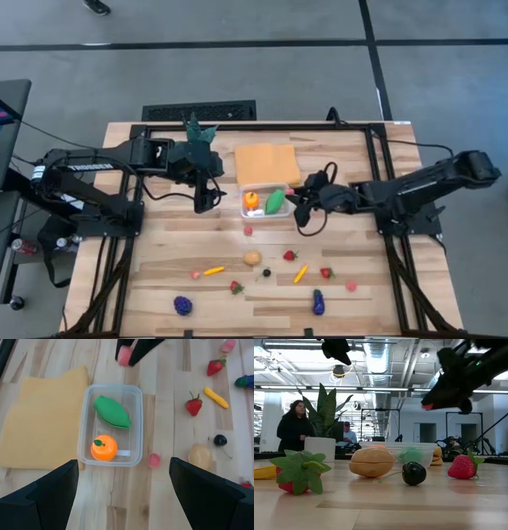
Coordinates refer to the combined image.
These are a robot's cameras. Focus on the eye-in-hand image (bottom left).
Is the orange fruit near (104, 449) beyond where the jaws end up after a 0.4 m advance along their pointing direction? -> No
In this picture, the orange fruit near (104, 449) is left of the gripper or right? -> Left
